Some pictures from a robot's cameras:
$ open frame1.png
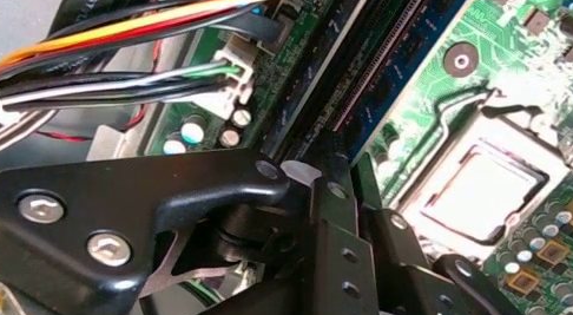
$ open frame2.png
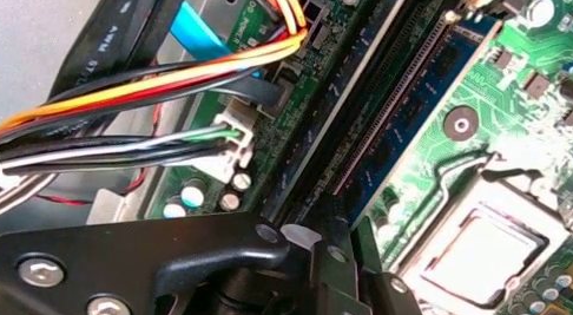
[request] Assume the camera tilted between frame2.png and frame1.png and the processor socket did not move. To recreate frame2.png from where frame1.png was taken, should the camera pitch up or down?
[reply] up
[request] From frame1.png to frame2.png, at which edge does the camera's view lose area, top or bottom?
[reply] bottom
